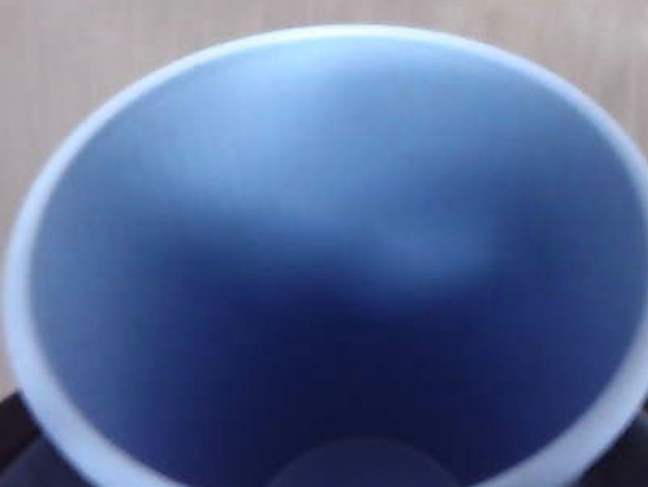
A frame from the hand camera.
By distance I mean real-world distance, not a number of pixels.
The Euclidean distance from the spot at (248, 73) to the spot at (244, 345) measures two inches.
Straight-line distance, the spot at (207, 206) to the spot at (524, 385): two inches.
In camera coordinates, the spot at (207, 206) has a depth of four inches.
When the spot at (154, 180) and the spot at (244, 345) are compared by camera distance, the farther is the spot at (244, 345).
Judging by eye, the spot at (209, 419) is five inches from the camera.
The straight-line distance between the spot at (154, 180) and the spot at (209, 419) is two inches.
